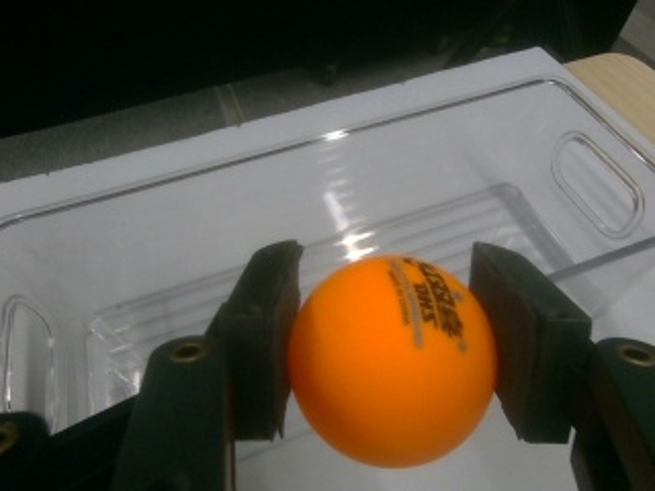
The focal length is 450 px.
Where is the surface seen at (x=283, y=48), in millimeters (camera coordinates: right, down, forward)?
(-125, -568, 1280)

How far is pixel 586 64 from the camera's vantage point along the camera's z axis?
37.0cm

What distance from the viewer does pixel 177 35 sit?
113.3 cm

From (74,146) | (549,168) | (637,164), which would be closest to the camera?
(637,164)

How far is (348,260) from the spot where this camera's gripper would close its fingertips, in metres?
0.125

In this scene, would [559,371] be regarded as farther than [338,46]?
No

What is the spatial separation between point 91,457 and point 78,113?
1.369 metres

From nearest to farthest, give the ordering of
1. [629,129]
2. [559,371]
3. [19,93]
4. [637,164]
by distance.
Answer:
[559,371] < [637,164] < [629,129] < [19,93]

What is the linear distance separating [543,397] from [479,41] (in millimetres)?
1439

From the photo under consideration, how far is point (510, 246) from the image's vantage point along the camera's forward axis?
0.781 ft

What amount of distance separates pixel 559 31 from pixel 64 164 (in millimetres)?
1367

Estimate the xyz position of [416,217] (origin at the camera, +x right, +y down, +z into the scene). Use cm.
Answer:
(5.1, -1.6, 25.1)

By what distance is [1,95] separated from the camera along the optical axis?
110.1 cm

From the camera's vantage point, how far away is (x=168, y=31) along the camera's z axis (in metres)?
1.119

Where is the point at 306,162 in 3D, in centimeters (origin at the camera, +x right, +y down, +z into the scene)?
(-0.9, -3.7, 20.1)

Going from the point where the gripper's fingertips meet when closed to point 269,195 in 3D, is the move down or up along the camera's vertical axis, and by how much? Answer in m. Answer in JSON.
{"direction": "up", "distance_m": 0.032}

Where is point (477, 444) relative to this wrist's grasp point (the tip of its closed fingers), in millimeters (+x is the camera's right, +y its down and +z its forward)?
(51, 75, 71)

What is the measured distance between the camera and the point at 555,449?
0.595 ft

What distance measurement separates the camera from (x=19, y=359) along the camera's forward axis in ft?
0.534

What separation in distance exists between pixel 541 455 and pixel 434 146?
0.489ft

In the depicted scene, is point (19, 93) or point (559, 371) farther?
point (19, 93)

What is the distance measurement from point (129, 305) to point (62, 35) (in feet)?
3.567

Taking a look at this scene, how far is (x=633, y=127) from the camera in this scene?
0.321 metres

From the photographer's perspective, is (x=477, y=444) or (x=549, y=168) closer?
(x=477, y=444)

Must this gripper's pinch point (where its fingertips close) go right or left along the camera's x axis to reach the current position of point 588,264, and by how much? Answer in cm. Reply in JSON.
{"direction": "right", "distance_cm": 7.6}

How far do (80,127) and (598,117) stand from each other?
1.412m

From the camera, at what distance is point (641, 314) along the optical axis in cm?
21.4
